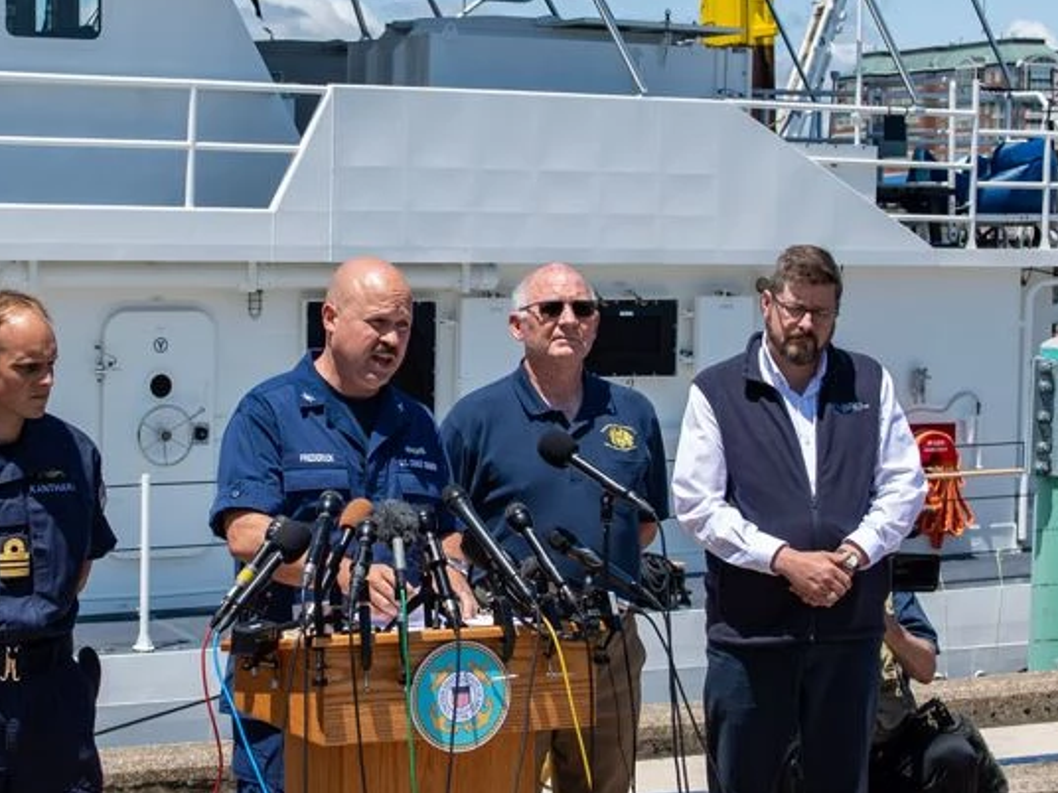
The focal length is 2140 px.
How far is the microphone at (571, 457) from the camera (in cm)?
443.0
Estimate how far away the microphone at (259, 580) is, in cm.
387.5
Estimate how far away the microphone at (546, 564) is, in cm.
407.2
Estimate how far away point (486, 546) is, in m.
3.99
